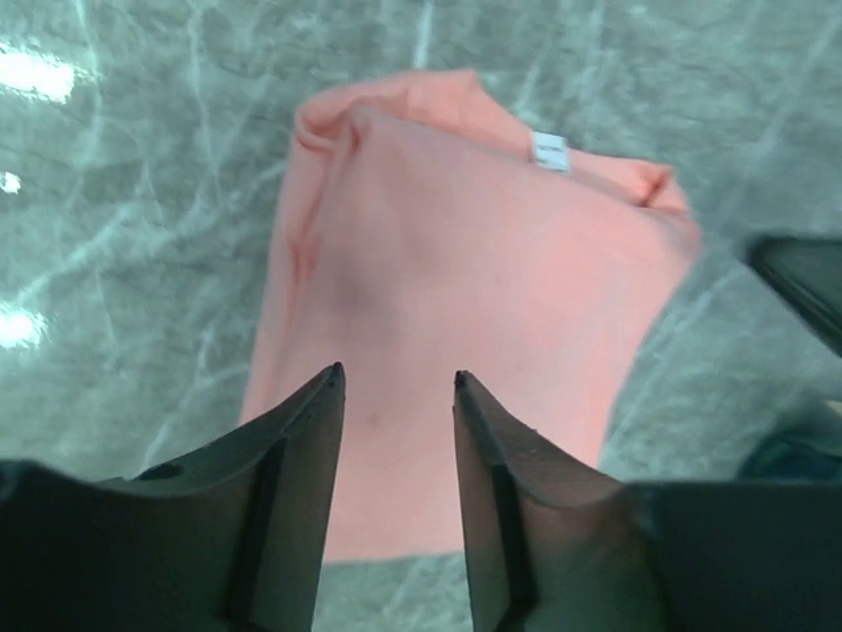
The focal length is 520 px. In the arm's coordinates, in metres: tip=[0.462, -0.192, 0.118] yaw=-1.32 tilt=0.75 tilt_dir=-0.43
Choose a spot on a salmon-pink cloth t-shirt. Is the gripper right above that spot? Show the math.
Salmon-pink cloth t-shirt: pixel (434, 256)
Spot straight below the gripper: (312, 309)
Gap right in the picture ≈ 0.053 m
Gap up in the picture ≈ 0.019 m
Picture right, in the arm's axes = (cos(yaw), sin(yaw)) = (cos(-1.32), sin(-1.32)) = (0.248, -0.969)
Picture up, in the arm's axes = (-sin(yaw), cos(yaw)) = (0.969, 0.248)
Move = gap right * picture right + gap up * picture up = 0.053 * (0.248, -0.969) + 0.019 * (0.969, 0.248) = (0.032, -0.047) m
Target = tip + move = (0.462, -0.192) + (0.032, -0.047) = (0.494, -0.239) m
Length of the move = sqrt(0.032^2 + (-0.047)^2) = 0.057 m
Lined up (within 0.02 m)? 0.057 >= 0.02, so no
